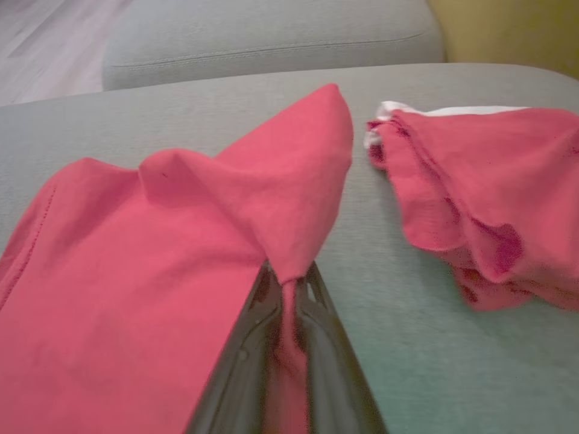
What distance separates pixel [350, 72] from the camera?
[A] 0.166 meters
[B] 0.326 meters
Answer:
[B]
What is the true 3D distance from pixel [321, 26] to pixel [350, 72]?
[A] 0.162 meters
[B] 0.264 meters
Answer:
[A]
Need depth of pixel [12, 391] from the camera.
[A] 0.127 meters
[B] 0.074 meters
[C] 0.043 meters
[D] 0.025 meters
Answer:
[A]
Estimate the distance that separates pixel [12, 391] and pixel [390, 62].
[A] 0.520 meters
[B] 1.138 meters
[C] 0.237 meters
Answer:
[A]
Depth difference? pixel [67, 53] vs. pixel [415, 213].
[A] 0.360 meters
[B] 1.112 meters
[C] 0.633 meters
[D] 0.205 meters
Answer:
[B]
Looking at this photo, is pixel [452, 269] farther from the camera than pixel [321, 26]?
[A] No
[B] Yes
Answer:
[A]
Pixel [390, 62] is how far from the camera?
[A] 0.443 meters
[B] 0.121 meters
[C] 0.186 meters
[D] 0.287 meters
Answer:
[A]
